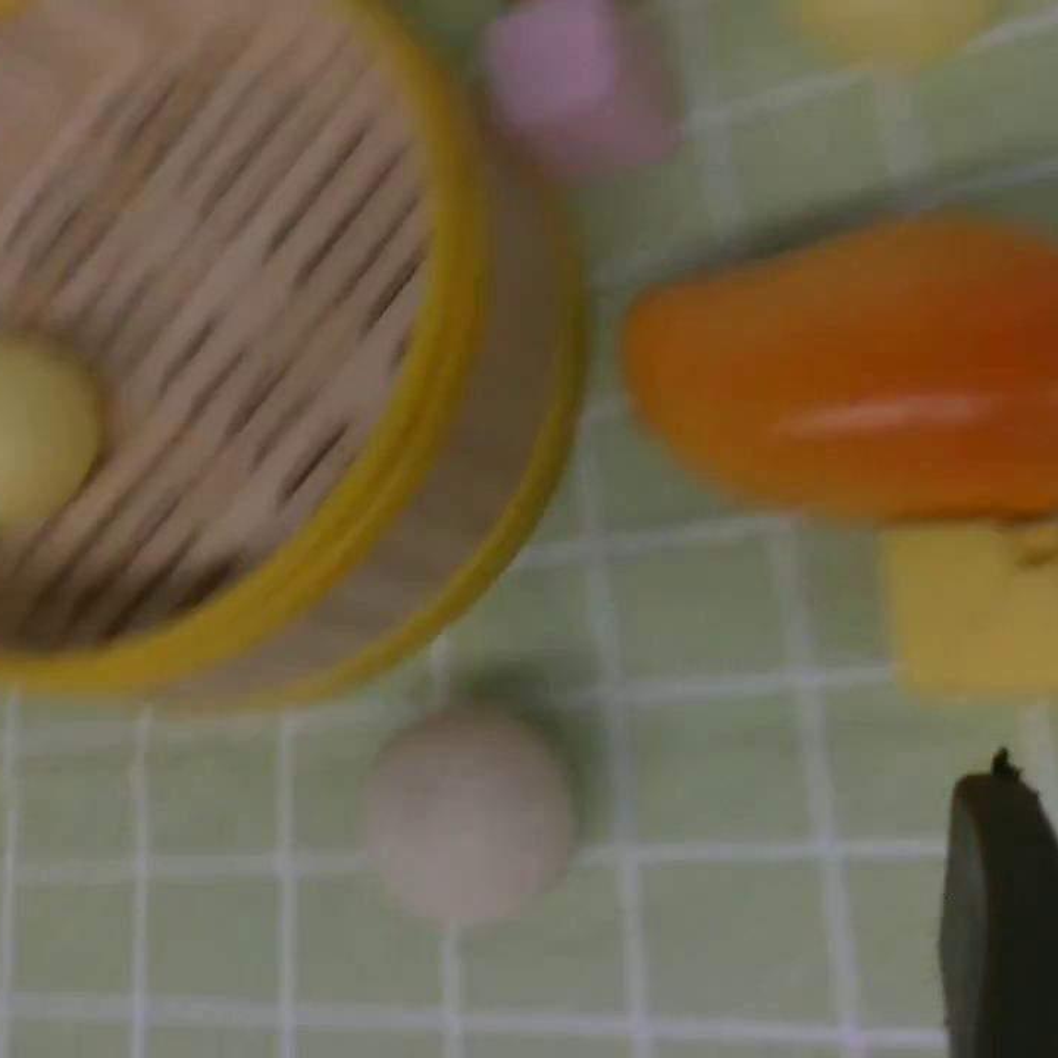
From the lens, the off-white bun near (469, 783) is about 12.4 in away.
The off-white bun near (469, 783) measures 2.0 in across.
